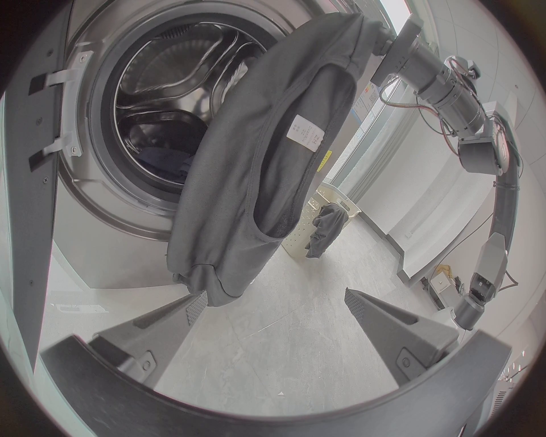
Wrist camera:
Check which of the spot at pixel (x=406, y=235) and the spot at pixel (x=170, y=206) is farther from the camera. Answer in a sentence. The spot at pixel (x=406, y=235) lies farther out.
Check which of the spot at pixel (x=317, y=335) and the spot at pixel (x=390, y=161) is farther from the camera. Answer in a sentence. The spot at pixel (x=390, y=161) lies farther out.
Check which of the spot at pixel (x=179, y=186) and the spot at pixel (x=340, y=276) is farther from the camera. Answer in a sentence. The spot at pixel (x=340, y=276) lies farther out.
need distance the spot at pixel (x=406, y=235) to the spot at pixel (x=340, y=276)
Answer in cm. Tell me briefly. ~188.9 centimetres
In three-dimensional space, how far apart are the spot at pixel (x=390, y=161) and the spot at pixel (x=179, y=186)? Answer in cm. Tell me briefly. Just about 247.2 centimetres.
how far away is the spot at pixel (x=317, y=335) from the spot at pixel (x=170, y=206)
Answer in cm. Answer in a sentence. My estimate is 63.2 centimetres.
